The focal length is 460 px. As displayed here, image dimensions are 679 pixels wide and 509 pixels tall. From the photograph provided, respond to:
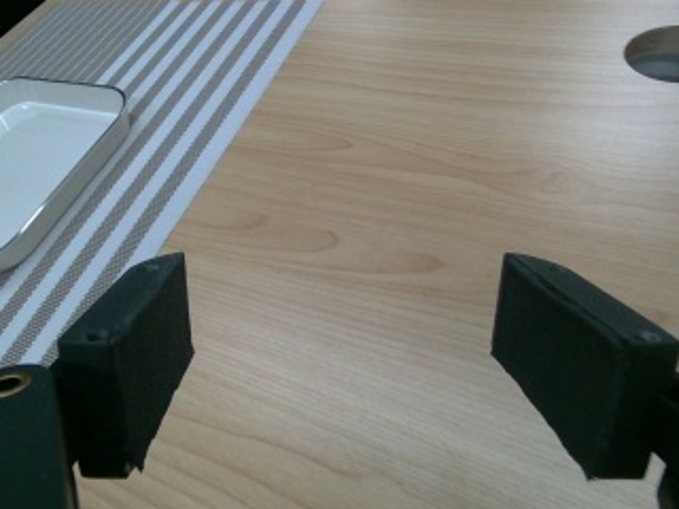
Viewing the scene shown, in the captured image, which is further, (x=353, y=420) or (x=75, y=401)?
(x=353, y=420)

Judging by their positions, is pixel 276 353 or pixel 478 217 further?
pixel 478 217

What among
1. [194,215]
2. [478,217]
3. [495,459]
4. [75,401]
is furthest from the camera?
[194,215]

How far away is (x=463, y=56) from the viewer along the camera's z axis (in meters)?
0.287

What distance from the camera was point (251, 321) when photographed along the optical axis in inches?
8.15

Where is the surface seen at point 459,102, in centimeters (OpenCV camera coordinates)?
(6.7, -8.5, 26.3)

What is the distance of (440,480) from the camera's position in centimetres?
16.1

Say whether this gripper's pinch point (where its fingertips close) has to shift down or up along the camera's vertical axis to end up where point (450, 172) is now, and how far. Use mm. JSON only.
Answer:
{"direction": "up", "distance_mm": 48}

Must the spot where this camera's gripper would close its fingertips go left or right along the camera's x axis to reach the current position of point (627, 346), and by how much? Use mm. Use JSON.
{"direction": "right", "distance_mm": 40}

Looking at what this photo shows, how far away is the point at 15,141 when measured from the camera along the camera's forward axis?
12.53 inches

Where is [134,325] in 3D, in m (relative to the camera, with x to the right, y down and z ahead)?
(-0.032, 0.011, 0.069)

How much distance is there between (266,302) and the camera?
21.2cm

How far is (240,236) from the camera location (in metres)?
0.235

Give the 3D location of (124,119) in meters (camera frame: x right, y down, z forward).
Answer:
(-0.139, -0.087, 0.288)

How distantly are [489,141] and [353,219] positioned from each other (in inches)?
3.26

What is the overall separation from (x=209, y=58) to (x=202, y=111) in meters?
0.062

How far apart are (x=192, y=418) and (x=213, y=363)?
2.4 cm

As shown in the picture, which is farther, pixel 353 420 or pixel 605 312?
pixel 353 420

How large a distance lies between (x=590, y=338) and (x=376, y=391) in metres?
0.117

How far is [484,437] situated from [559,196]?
11.6 centimetres

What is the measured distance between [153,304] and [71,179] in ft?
0.750

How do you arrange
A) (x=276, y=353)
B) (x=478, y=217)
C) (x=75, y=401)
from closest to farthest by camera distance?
(x=75, y=401), (x=276, y=353), (x=478, y=217)

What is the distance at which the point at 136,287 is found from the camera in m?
0.080

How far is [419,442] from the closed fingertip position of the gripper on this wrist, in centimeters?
8.8

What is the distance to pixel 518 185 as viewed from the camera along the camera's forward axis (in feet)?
0.739

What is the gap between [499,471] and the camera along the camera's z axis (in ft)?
0.526

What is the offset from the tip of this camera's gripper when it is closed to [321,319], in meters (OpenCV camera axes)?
(-0.008, 0.022, 0.089)
